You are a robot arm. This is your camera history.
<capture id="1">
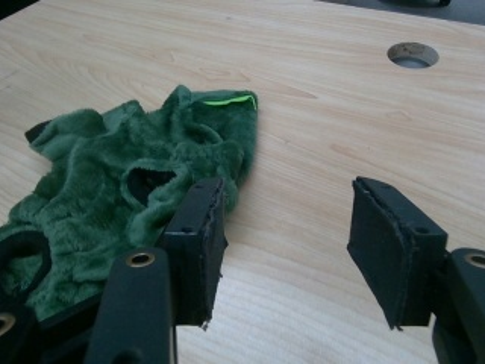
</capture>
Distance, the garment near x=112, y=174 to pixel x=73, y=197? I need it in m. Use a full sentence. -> In the real scene, the garment near x=112, y=174 and pixel x=73, y=197 are separated by 0.032 meters, point to point.
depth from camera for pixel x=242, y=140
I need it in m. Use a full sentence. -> From the viewpoint of this photo, pixel x=242, y=140 is 0.254 meters away.
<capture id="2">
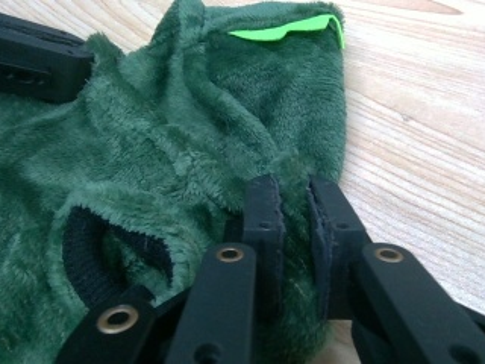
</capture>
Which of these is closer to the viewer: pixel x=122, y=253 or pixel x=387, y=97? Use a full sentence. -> For pixel x=122, y=253 versus pixel x=387, y=97, closer to the camera is pixel x=122, y=253.
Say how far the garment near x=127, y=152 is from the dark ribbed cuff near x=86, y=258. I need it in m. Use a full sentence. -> As the crow flies, the garment near x=127, y=152 to the dark ribbed cuff near x=86, y=258 is 0.035 meters.
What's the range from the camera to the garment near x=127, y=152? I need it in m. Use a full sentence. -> From the viewpoint of this photo, the garment near x=127, y=152 is 0.105 meters away.
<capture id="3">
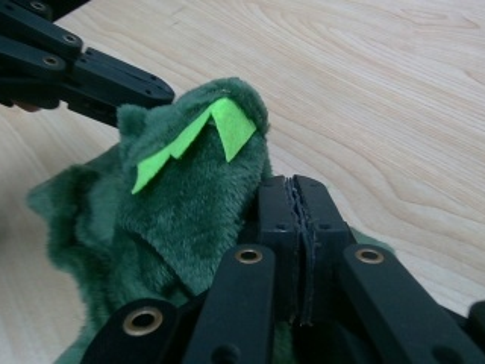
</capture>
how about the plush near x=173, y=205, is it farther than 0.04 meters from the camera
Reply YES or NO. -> YES
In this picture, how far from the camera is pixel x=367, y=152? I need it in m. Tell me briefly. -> The distance between the lens and pixel x=367, y=152 is 0.193 meters.
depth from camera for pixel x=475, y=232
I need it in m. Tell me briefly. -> Pixel x=475, y=232 is at a depth of 0.151 meters.
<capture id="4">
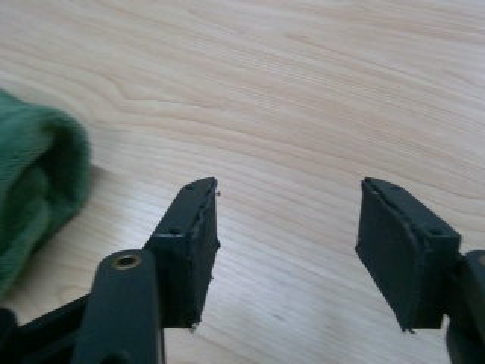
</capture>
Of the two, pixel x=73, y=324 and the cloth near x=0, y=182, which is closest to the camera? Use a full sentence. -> In the comparison between pixel x=73, y=324 and the cloth near x=0, y=182, the closer to the camera is pixel x=73, y=324.
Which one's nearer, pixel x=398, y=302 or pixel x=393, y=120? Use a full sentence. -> For pixel x=398, y=302 versus pixel x=393, y=120, closer to the camera is pixel x=398, y=302.
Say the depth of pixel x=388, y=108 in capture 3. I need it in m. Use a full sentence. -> The estimated depth of pixel x=388, y=108 in capture 3 from the camera is 0.208 meters.
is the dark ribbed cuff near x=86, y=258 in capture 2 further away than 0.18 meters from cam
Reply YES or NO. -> NO
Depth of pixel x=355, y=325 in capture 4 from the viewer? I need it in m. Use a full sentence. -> Along the camera's viewing axis, pixel x=355, y=325 in capture 4 is 0.132 meters out.
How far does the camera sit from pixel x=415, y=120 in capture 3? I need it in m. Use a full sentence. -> As far as I can tell, pixel x=415, y=120 in capture 3 is 0.198 meters from the camera.
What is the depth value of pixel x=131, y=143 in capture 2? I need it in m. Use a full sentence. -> From the lens, pixel x=131, y=143 in capture 2 is about 0.107 meters away.
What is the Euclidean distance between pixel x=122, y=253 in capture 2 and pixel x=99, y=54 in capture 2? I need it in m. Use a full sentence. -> From pixel x=122, y=253 in capture 2 to pixel x=99, y=54 in capture 2 it is 0.094 meters.
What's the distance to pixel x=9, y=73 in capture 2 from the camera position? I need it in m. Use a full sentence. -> Measured from the camera, pixel x=9, y=73 in capture 2 is 0.122 meters away.
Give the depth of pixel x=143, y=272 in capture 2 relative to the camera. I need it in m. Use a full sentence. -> Pixel x=143, y=272 in capture 2 has a depth from the camera of 0.089 meters.
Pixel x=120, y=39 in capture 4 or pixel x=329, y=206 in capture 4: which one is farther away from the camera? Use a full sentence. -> Of pixel x=120, y=39 in capture 4 and pixel x=329, y=206 in capture 4, the one with the larger depth is pixel x=120, y=39 in capture 4.
